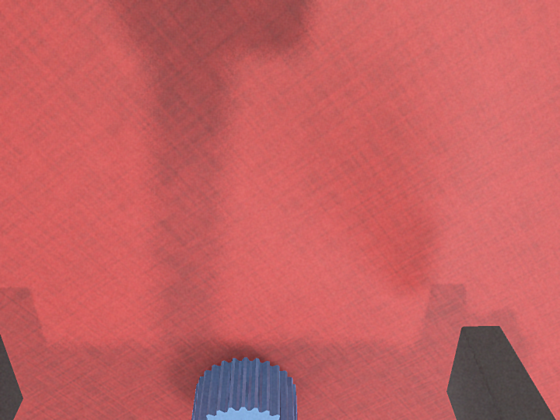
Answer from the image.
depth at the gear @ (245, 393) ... 154 mm
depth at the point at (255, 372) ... 161 mm
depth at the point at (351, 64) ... 118 mm
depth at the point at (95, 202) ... 136 mm
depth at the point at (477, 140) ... 128 mm
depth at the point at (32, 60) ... 116 mm
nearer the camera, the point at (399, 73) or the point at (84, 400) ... the point at (399, 73)
